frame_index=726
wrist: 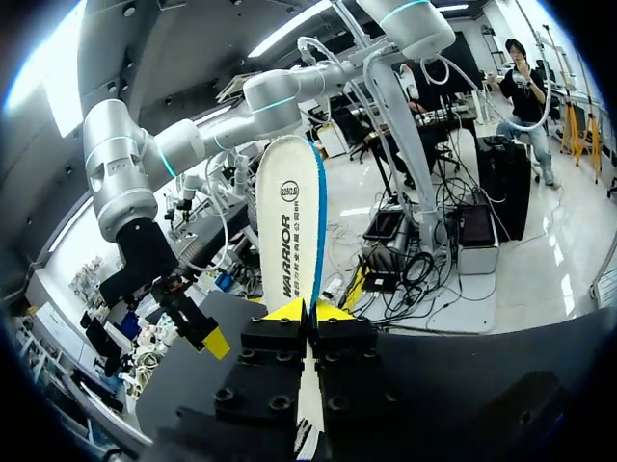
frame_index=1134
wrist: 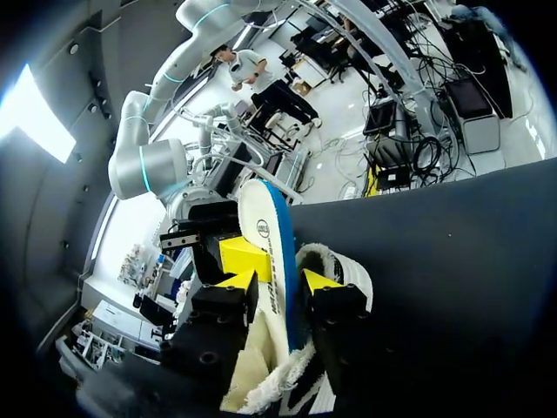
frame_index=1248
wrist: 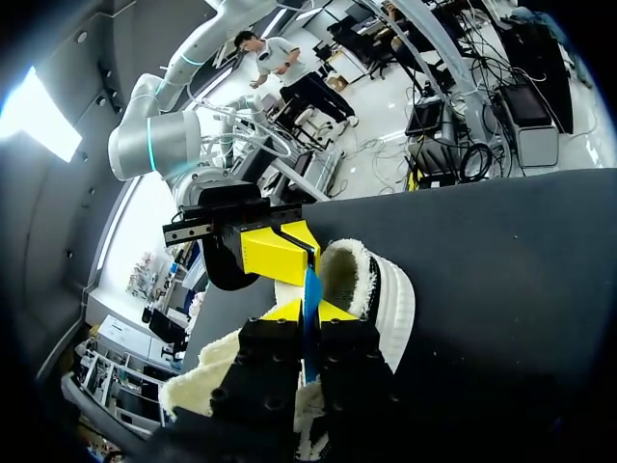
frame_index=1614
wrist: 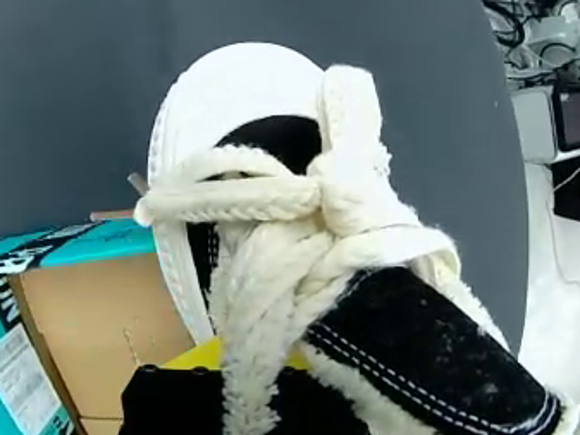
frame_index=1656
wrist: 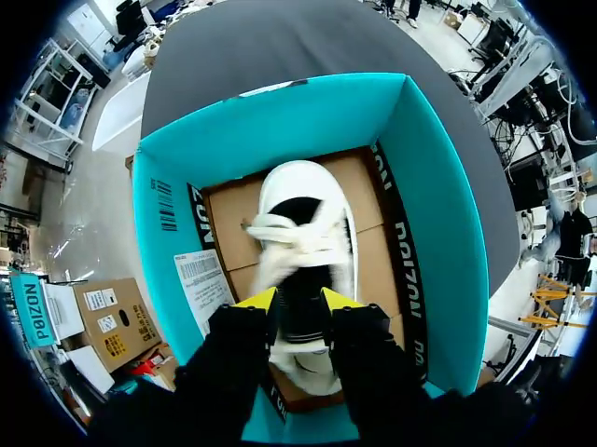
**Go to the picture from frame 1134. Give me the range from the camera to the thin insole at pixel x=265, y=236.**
The distance from the camera to the thin insole at pixel x=265, y=236 is 114 mm.

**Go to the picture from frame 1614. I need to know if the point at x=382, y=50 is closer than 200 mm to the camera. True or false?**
false

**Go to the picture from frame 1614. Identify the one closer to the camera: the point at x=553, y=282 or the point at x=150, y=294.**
Of the point at x=553, y=282 and the point at x=150, y=294, the lower depth value goes to the point at x=150, y=294.

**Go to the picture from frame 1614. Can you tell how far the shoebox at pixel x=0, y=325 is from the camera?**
By my estimate, the shoebox at pixel x=0, y=325 is 252 mm from the camera.

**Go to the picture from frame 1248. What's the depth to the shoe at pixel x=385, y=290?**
The range from the camera to the shoe at pixel x=385, y=290 is 109 mm.

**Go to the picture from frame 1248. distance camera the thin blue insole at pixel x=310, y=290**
By my estimate, the thin blue insole at pixel x=310, y=290 is 100 mm from the camera.

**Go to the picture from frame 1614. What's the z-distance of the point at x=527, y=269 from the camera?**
The point at x=527, y=269 is at a depth of 386 mm.

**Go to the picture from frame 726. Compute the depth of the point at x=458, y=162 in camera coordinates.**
The image puts the point at x=458, y=162 at a depth of 1736 mm.

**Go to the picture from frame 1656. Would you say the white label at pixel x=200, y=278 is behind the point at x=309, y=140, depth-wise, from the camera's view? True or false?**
false

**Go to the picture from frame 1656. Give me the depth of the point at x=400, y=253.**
The point at x=400, y=253 has a depth from the camera of 229 mm.

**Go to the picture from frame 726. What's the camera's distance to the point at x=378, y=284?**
Looking through the camera, the point at x=378, y=284 is about 1125 mm away.

